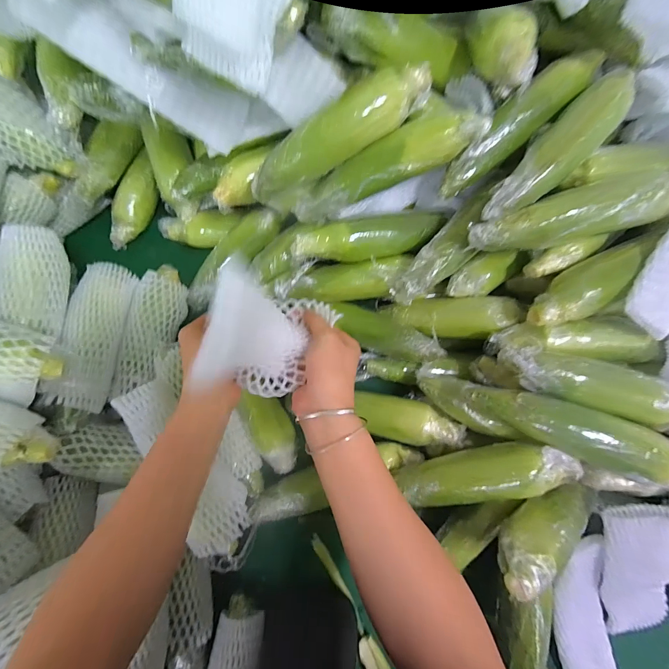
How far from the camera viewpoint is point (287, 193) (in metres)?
0.403

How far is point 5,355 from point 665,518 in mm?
699

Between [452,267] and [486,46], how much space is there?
235 mm

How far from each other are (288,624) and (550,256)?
22.48 inches

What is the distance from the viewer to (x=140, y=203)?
54.7 cm

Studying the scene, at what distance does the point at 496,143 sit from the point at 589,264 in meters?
0.181

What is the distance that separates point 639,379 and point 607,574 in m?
0.234

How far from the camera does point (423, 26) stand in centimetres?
36.4

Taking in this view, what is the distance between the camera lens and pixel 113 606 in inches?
8.97

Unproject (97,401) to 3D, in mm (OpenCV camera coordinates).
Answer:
(-304, 86, 417)

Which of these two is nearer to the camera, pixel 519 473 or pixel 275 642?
pixel 519 473

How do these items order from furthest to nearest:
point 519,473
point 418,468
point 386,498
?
point 418,468 → point 519,473 → point 386,498

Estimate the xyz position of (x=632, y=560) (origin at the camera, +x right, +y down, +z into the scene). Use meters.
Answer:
(0.342, 0.260, 0.374)

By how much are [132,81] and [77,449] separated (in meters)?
0.416

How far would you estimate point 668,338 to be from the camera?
37.0cm

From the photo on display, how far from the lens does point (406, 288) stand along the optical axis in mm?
419

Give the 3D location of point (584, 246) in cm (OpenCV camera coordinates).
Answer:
(31.0, -10.9, 40.5)

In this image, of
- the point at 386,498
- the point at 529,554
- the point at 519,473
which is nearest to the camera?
the point at 386,498

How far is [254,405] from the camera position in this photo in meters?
0.444

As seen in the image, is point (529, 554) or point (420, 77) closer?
point (529, 554)

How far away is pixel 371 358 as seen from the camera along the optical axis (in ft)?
1.538

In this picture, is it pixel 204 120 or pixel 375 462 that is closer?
pixel 375 462

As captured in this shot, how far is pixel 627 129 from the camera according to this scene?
454 mm
